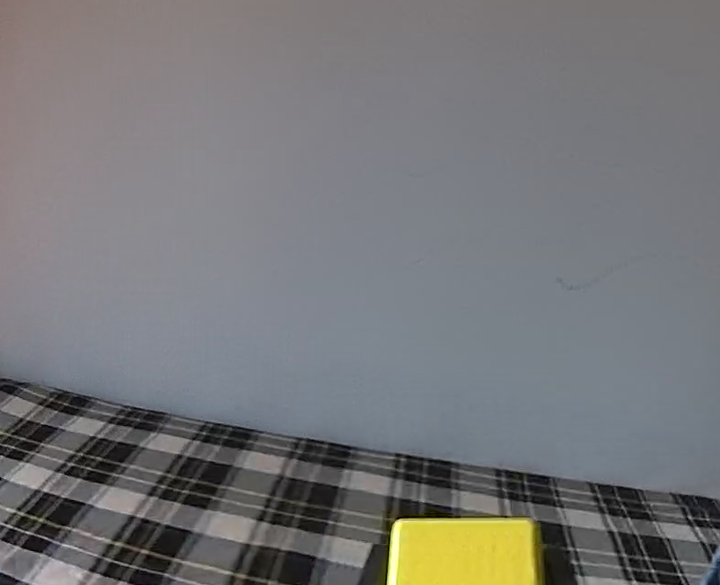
How far off is pixel (551, 227) from whoever took this picture, in mm?
339
How far off is pixel (145, 44) from whoever took this picture, in mm?
355
How far off is pixel (157, 116) from whoever took this picture, in mm?
363
How far off is pixel (686, 494) from whoever took this picture, in mm?
353
How far off is pixel (302, 162) from whoever took this picture, in mm?
355
How far off is pixel (276, 436) from whoever took this picture, in mm?
381
how far is pixel (533, 332) from pixel (302, 162) in real life
I need it in mm.
186
